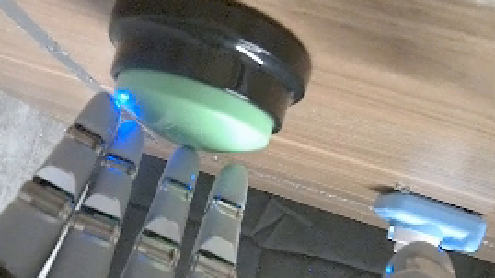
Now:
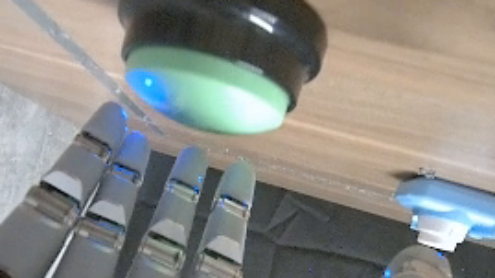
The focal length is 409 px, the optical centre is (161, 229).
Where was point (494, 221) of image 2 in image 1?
[463, 235]
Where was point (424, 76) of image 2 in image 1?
[395, 111]
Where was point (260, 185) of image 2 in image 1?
[251, 189]
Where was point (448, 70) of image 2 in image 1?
[415, 108]
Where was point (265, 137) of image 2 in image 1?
[252, 152]
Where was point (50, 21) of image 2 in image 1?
[50, 39]
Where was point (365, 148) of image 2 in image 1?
[345, 164]
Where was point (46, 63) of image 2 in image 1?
[43, 73]
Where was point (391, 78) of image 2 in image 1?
[366, 110]
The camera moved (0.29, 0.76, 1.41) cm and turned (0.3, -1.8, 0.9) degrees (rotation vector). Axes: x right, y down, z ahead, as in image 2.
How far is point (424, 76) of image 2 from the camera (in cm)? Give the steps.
Same point in image 1: (395, 111)
Lens distortion: small, but non-square pixels can throw off triangulation
Depth by eye ≈ 16.6 cm
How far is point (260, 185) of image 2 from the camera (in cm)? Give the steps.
Same point in image 1: (251, 189)
Lens distortion: small
With the camera's turn undone = (251, 189) rotated by (-0.3, 1.8, -0.9) degrees = (264, 189)
Shift in x = 264 - 260 = 4 px, too small to triangulate
Depth by eye ≈ 81.3 cm
